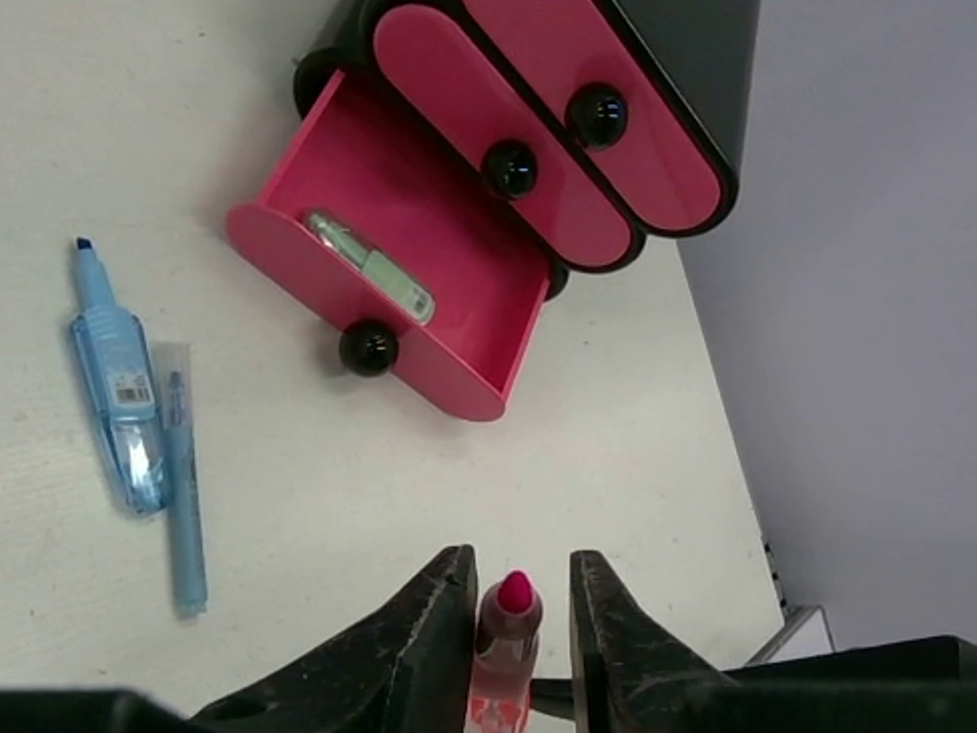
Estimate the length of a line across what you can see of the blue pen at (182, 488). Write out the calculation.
True size ≈ 11.8 cm
Edge pixels: (171, 346), (192, 614)
Size in the image = √((192 − 171)² + (614 − 346)²) = 269 px
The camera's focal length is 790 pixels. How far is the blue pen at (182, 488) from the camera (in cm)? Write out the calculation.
Distance = focal length × true size ÷ size in the image = 790 × 11.8 ÷ 269 = 34.7 cm
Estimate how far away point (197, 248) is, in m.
0.37
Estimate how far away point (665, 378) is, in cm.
67.7
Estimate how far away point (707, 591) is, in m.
0.67
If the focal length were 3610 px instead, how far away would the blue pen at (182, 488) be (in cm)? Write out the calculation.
Distance = focal length × true size ÷ size in the image = 3610 × 11.8 ÷ 269 = 158.4 cm
